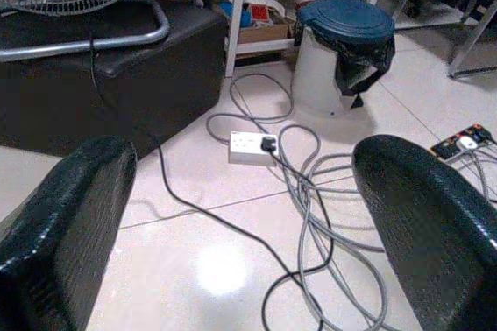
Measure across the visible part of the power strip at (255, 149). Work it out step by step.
Physical size ≈ 13.8 cm
Endpoints: (228, 147), (278, 151)
Apparent size = √((278 − 228)² + (151 − 147)²) = 50 px
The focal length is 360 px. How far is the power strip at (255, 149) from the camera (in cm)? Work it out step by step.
Depth = focal length × physical size ÷ apparent size = 360 × 13.8 ÷ 50 = 99.4 cm
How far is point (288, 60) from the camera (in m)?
1.39
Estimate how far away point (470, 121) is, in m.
1.21
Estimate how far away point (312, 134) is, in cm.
110.6
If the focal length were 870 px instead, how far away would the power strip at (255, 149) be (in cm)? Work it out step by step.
Depth = focal length × physical size ÷ apparent size = 870 × 13.8 ÷ 50 = 240.1 cm
